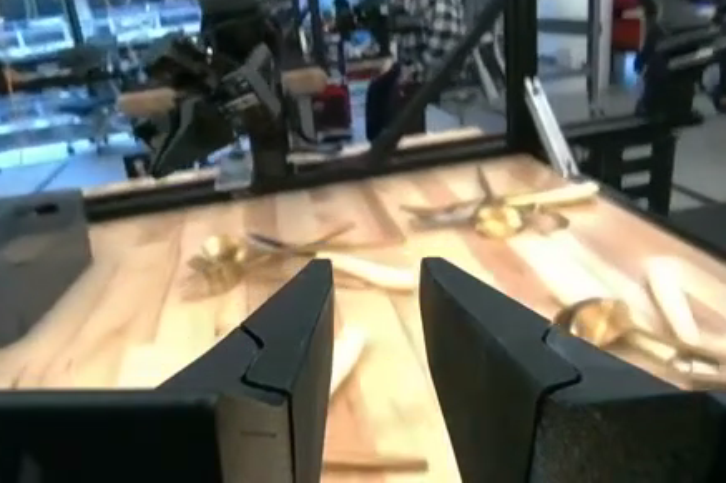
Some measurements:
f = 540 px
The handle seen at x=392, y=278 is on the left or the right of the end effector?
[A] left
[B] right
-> [B]
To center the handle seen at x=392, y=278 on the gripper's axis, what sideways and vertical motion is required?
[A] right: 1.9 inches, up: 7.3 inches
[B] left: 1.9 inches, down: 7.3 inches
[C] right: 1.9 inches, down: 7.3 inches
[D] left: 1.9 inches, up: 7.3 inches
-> [C]
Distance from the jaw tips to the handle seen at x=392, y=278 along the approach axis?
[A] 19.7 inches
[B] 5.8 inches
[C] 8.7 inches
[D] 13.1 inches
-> [D]
